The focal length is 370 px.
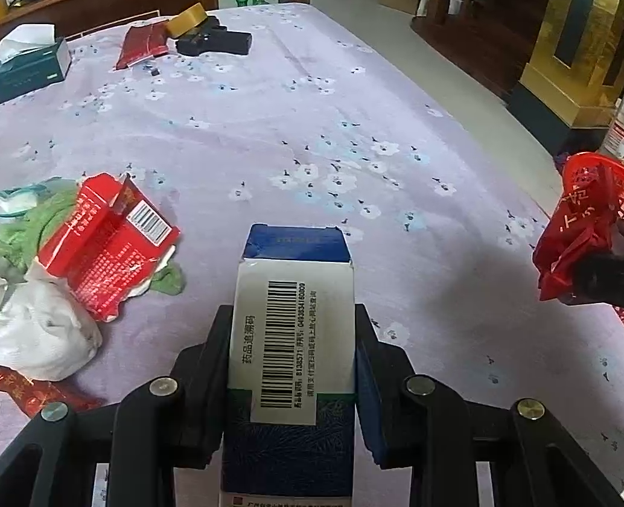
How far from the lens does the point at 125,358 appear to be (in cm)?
21.2

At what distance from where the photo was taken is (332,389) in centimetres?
9.5

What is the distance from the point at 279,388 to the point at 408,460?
39 millimetres

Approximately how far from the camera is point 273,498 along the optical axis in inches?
3.21

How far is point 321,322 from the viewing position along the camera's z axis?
102 millimetres

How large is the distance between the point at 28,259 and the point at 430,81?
7.572ft

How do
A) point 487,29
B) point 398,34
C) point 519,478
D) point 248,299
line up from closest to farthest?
point 519,478, point 248,299, point 487,29, point 398,34

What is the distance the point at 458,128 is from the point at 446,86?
77.20 inches

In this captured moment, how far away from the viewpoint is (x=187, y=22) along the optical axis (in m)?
0.495

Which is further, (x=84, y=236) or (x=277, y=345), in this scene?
(x=84, y=236)

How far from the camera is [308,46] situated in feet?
1.630

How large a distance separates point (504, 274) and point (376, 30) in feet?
9.558

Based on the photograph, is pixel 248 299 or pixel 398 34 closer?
pixel 248 299

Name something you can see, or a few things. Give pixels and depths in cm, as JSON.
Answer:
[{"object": "box", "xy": [292, 361], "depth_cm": 9.7}]

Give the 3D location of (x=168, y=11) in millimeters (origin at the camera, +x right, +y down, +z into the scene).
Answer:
(-354, -597, 730)

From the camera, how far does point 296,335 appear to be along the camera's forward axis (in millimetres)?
100

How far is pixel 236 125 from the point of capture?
363mm

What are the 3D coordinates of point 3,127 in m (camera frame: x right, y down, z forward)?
(-0.429, -0.165, 0.360)
